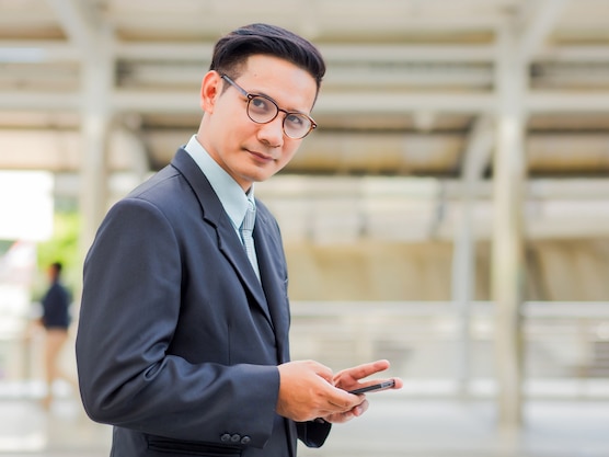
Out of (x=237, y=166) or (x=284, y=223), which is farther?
(x=284, y=223)

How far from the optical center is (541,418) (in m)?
7.12

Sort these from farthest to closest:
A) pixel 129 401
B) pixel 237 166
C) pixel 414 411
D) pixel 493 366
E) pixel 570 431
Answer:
pixel 493 366, pixel 414 411, pixel 570 431, pixel 237 166, pixel 129 401

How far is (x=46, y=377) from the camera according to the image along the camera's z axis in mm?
7299

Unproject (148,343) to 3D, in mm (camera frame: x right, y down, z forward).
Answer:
(-195, 144, 990)

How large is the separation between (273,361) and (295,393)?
115 mm

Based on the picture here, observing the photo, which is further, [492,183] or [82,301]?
[492,183]

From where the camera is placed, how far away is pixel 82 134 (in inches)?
265

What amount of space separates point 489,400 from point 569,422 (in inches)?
69.1

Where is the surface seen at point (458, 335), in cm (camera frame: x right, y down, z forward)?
(176, 123, 903)

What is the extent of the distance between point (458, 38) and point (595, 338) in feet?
12.9

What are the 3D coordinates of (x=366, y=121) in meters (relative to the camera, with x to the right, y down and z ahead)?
(0.61, -1.06, 7.82)

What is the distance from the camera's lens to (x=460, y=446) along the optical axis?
5613 mm

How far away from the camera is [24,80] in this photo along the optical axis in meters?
6.95

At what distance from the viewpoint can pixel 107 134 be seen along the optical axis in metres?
6.75

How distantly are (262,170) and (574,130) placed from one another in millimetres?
7374

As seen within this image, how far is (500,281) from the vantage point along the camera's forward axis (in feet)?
22.3

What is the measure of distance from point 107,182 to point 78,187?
3.28 metres

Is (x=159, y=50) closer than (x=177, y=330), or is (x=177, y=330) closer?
(x=177, y=330)

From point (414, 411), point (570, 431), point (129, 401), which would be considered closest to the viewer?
point (129, 401)

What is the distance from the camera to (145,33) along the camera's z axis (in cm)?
682

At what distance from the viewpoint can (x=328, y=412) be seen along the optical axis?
1111 millimetres

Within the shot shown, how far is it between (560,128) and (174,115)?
152 inches
